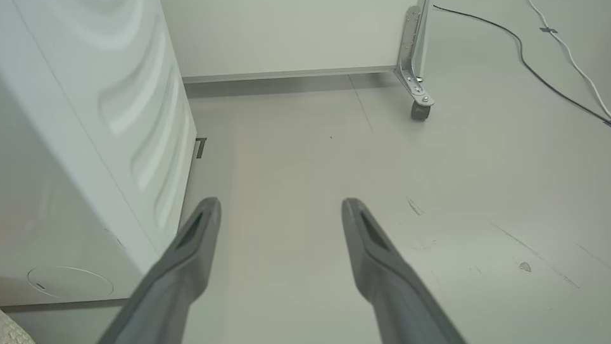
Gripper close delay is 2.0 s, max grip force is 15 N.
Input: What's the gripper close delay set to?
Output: 2.0 s
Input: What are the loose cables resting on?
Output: The cables are lying on the grey floor.
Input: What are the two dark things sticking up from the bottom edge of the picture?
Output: the gripper's fingers
Input: From the camera's point of view, how much farther is the spot at pixel 598,59 than the point at 416,65, in centimetres? Use a full sentence.
Output: Behind the point at 416,65, at a greater camera distance, sits the spot at pixel 598,59, by 24.1 cm.
Input: I want to know how far the spot at pixel 522,320 is from the spot at pixel 208,325. I need it in centimetres. Use a full sentence.
Output: The actual distance between the spot at pixel 522,320 and the spot at pixel 208,325 is close to 47.8 cm.
Input: How far does the camera sit from the spot at pixel 477,301, in centimetres? Use a full sentence.
Output: The spot at pixel 477,301 is at a depth of 50.3 cm.
Input: how far apart the point at 416,65 and the spot at pixel 477,301
I need it in centimetres. Use a full sentence.
Output: The distance separating the point at 416,65 and the spot at pixel 477,301 is roughly 66.9 cm.
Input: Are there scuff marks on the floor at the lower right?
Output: Yes, there are a few scuffs and scratches there.
